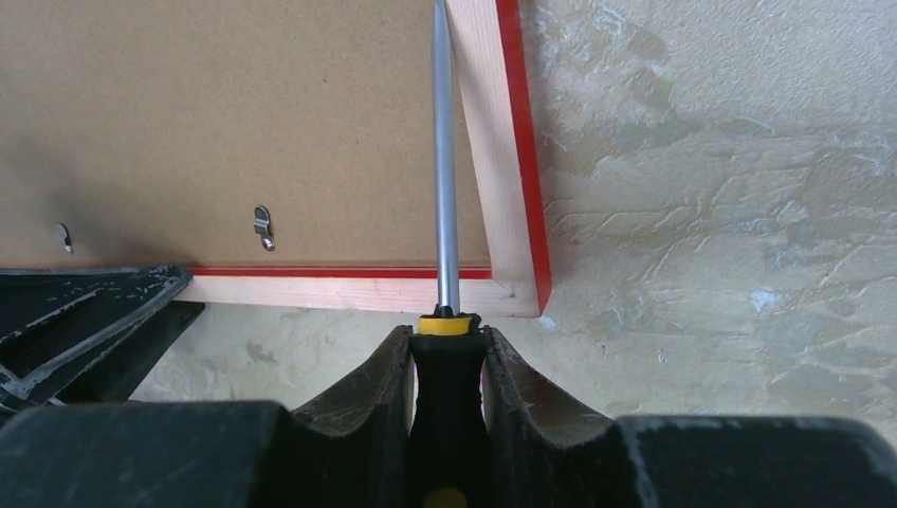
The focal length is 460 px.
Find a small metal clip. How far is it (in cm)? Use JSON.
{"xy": [262, 217], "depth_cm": 20.9}
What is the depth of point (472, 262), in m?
0.182
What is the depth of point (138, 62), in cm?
19.9
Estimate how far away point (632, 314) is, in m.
0.172
